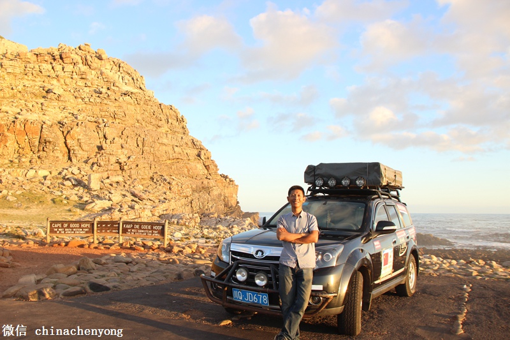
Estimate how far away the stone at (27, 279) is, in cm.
837.5
